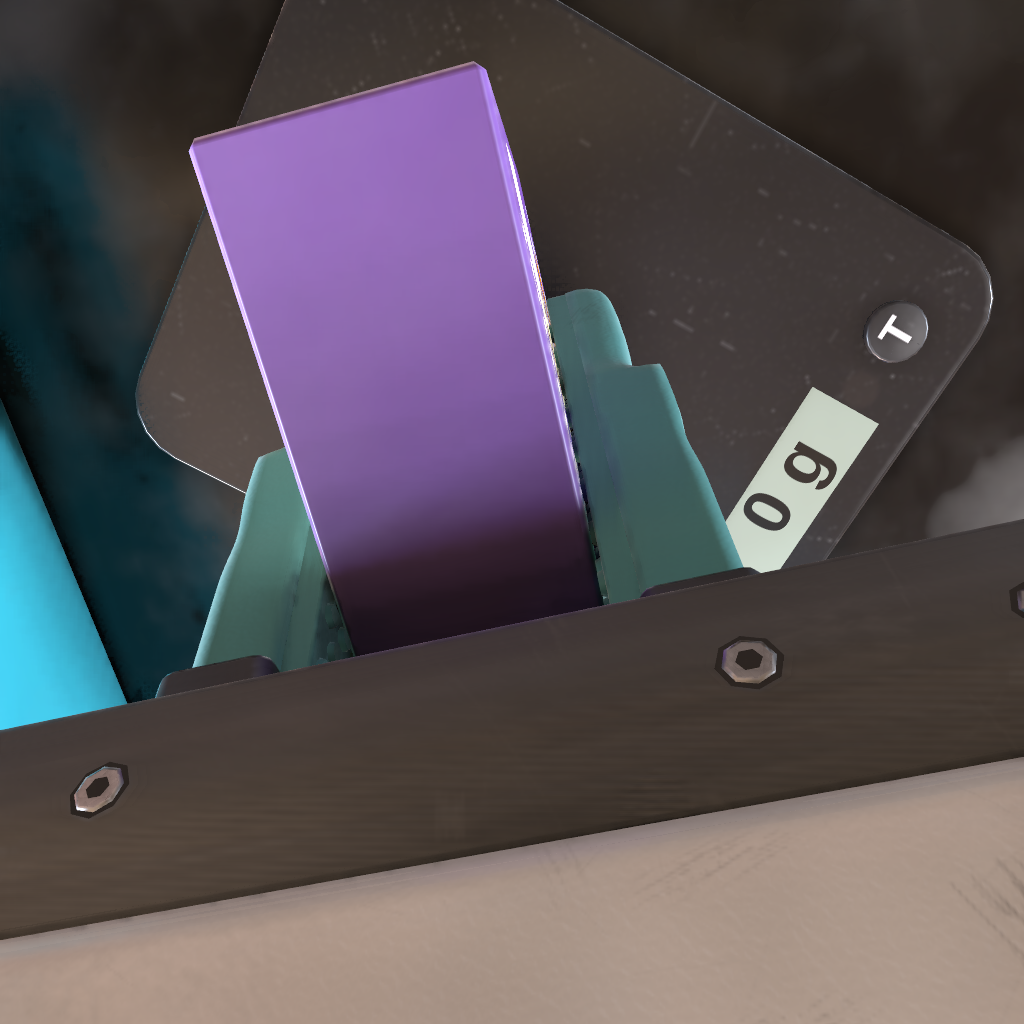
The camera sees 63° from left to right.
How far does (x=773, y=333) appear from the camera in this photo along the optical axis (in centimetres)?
24.9

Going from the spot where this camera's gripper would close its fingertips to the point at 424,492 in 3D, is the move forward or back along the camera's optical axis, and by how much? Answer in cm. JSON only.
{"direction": "back", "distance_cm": 5.6}

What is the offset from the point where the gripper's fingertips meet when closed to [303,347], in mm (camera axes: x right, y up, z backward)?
(-15, -8, 60)

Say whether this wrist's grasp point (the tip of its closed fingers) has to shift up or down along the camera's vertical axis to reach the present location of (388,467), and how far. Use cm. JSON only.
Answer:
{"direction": "down", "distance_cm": 2.1}

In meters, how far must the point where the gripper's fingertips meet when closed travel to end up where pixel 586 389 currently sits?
0.039

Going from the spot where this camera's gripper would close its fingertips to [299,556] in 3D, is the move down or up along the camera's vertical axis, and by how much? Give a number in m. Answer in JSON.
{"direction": "down", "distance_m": 0.031}

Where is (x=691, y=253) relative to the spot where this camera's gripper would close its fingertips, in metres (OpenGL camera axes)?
(0.060, 0.049, -0.092)

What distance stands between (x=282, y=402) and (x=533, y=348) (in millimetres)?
28

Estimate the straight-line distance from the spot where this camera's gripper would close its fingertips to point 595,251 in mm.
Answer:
111

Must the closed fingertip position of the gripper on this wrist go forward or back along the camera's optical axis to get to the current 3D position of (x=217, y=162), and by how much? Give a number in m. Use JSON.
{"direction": "back", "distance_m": 0.066}

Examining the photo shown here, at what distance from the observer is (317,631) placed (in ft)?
0.306

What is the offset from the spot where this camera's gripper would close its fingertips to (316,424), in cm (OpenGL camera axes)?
(-1.4, -1.6, 5.8)

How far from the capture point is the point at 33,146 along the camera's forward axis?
257mm

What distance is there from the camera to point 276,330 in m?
0.090

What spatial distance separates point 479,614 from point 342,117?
5.5 cm

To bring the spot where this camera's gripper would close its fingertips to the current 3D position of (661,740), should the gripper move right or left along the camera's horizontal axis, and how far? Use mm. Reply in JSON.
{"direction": "right", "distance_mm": 18}

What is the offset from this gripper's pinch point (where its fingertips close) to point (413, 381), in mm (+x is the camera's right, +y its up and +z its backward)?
(-3, -12, 60)

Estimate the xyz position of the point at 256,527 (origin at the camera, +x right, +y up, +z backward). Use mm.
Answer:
(-34, -2, -110)

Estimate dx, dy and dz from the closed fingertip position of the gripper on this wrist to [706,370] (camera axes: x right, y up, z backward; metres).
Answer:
(0.066, 0.017, -0.102)

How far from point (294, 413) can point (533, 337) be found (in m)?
0.028
